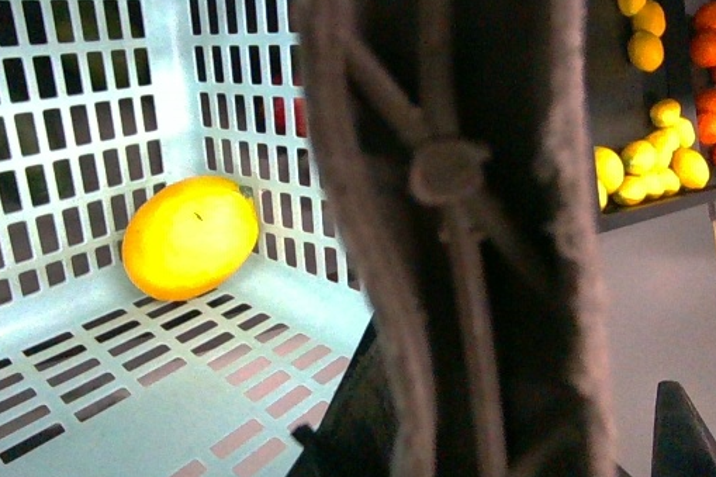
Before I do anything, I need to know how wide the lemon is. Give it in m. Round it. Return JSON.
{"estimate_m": 0.08}

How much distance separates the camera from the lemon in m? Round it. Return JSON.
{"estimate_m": 0.31}

